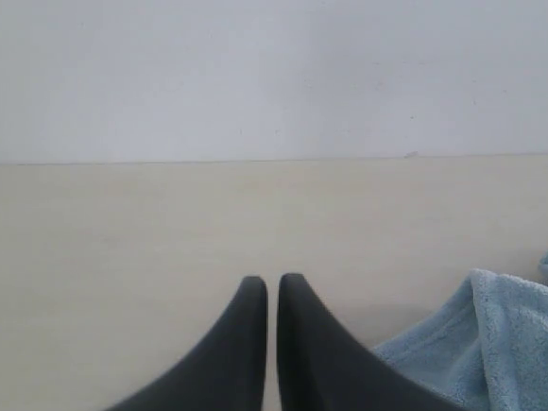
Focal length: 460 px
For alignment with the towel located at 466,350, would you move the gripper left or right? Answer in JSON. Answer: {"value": "right"}
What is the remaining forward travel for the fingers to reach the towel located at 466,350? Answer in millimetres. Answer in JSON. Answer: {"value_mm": 213}
